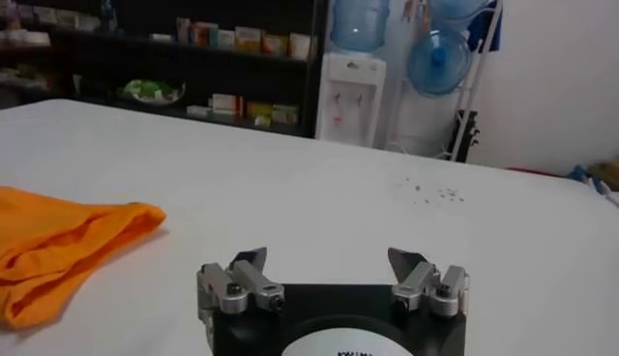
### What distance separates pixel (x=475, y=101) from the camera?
Depth: 176.9 centimeters.

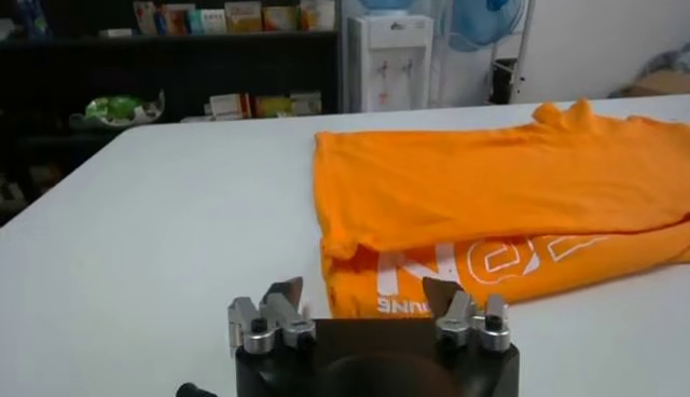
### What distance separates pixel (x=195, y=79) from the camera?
Depth: 165.5 centimeters.

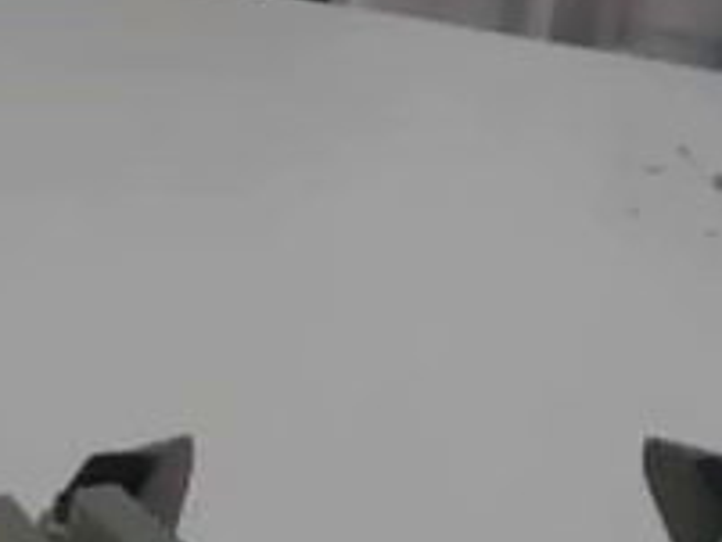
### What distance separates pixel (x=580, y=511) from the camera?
Depth: 30.4 centimeters.

